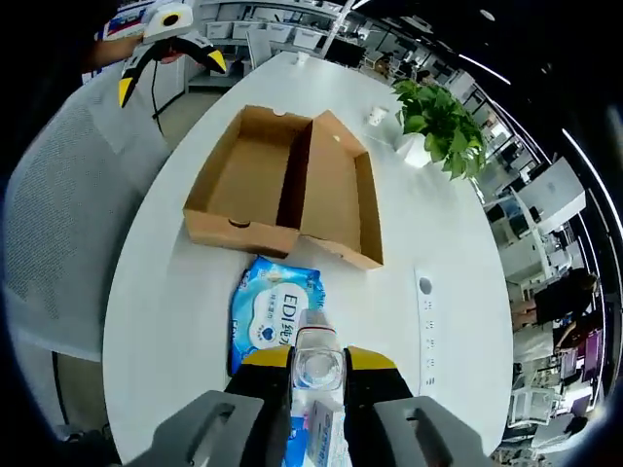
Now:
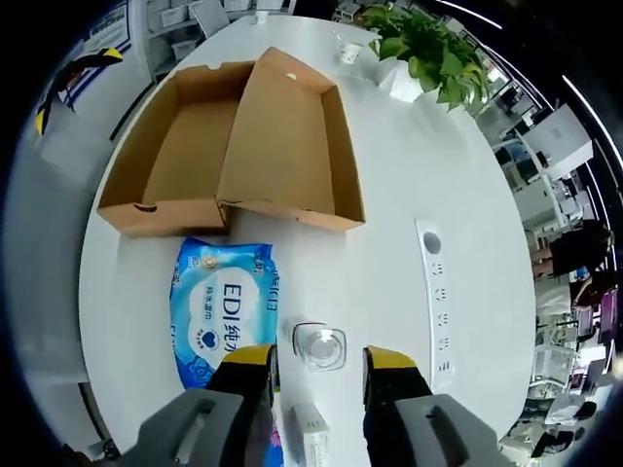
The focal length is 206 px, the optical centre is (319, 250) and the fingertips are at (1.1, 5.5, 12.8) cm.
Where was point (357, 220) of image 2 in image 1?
[379, 262]
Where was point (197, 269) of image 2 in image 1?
[262, 279]
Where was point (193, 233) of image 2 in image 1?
[257, 251]
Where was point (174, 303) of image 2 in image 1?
[238, 302]
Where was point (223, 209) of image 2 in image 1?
[297, 240]
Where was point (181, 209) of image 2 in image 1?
[270, 233]
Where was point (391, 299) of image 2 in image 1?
[393, 323]
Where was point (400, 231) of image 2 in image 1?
[401, 273]
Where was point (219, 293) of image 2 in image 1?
[280, 300]
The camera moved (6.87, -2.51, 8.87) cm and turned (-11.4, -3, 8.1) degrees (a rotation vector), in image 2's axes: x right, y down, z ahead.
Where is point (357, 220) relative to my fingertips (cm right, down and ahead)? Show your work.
Same point in image 1: (379, 262)
Lens distortion: small
Without the rotation = (379, 262) rotated by (11.4, 3, -8.1) degrees = (390, 211)
Parallax in x = 390 − 357 = 33 px
Pixels from centre = 390 − 319 = 71 px
Depth = (focal length × move right − pixels from centre × move ahead) ÷ parallax = (206 × 6.87 − 71 × 8.87) ÷ 33 = (1415.22 − 629.77) ÷ 33 = 785.45 ÷ 33 = 23.8 cm
Right of the camera = (x − centre x) × depth ÷ focal length = (357 − 319) × 23.8 ÷ 206 = 4.4 cm
Down from the camera = (y − centre y) × depth ÷ focal length = (220 − 250) × 23.8 ÷ 206 = -3.5 cm
From the fingertips = (right, down, depth) − fingertips = (4.4, -3.5, 23.8) − (1.1, 5.5, 12.8) = (3.3, -9.0, 11.0) cm
Between the fingers? no
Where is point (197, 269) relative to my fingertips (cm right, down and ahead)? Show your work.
Same point in image 1: (262, 279)
Lens distortion: too large to triangulate
Depth ≈ 18.7 cm
Right of the camera ≈ -12.7 cm
Down from the camera ≈ 1.9 cm
From the fingertips = (right, down, depth) − fingertips = (-12.7, 1.9, 18.7) − (1.1, 5.5, 12.8) = (-13.8, -3.6, 5.9) cm
Between the fingers? no
